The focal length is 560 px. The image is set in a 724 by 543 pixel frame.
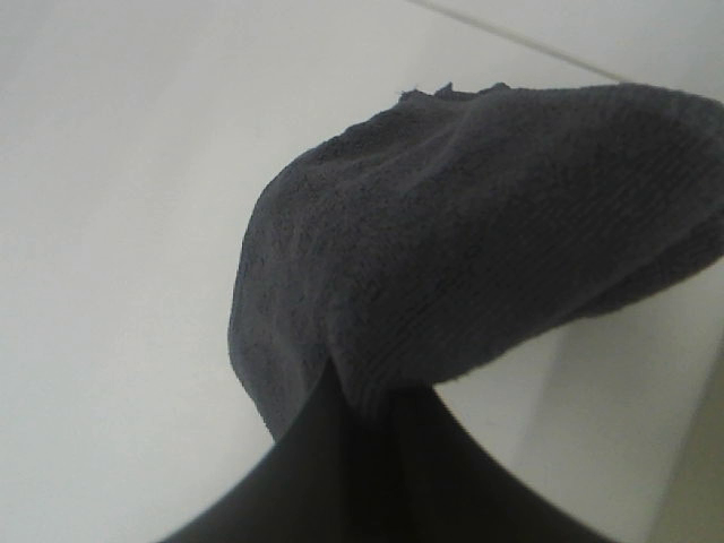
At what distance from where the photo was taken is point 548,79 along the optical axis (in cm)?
38.4

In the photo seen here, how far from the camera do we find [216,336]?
361 millimetres

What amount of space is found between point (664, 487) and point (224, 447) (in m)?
0.271

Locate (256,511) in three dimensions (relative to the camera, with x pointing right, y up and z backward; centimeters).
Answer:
(-1.2, -3.0, -6.6)

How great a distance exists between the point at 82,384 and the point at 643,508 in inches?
13.93

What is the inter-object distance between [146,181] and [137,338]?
10.3 cm

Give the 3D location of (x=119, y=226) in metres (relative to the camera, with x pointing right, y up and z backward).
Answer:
(-0.158, 0.016, -0.371)

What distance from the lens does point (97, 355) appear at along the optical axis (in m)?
0.360

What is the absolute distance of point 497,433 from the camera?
35.3 cm

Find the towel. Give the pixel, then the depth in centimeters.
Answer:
(474, 226), 9.7 centimeters

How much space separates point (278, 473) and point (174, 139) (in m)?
0.342

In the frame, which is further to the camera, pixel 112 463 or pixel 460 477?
pixel 112 463

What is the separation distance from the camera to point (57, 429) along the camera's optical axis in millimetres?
354

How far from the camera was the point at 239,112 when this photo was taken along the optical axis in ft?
1.256

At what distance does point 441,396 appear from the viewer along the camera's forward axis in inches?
14.06

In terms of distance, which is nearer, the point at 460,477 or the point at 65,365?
the point at 460,477

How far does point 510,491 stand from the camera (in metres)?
0.071
